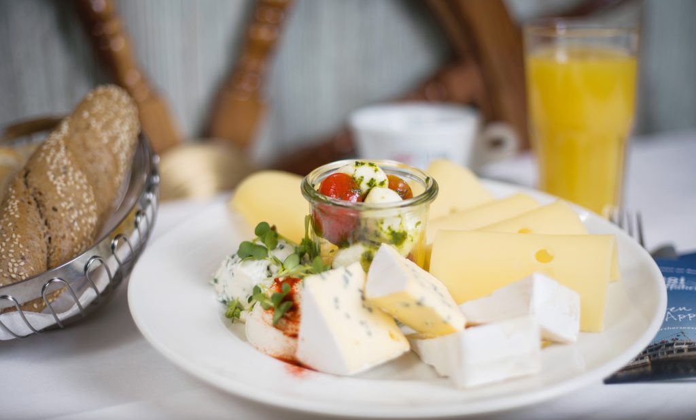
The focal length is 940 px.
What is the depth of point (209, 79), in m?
0.74
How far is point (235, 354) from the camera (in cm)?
40.0
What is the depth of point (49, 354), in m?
0.45
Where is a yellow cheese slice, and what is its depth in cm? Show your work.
Position in the image: (522, 260)
Endpoints: (431, 256), (608, 273)
Apparent span = sqrt((608 - 431)**2 + (273 - 256)**2) = 178 px
Actual span ~ 8.2 cm
Distance from the camera = focal length * actual span / apparent span = 940 * 8.2 / 178 = 43.3 cm
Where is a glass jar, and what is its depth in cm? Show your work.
Position in the image: (370, 219)
Endpoints: (310, 223), (427, 212)
Apparent span = sqrt((427 - 310)**2 + (223 - 212)**2) = 118 px
Actual span ~ 5.4 cm
Distance from the camera = focal length * actual span / apparent span = 940 * 5.4 / 118 = 43.0 cm
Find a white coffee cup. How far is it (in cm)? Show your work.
Position in the image: (430, 134)
Endpoints: (351, 127), (518, 141)
Apparent span = sqrt((518 - 351)**2 + (141 - 127)**2) = 168 px
Actual span ~ 12.0 cm
Distance from the camera = focal length * actual span / apparent span = 940 * 12.0 / 168 = 67.1 cm
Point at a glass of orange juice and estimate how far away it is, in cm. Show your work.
Position in the image: (581, 107)
Endpoints: (576, 21), (586, 207)
Apparent span = sqrt((586 - 576)**2 + (207 - 21)**2) = 186 px
Actual span ~ 12.4 cm
Distance from the camera = focal length * actual span / apparent span = 940 * 12.4 / 186 = 62.7 cm
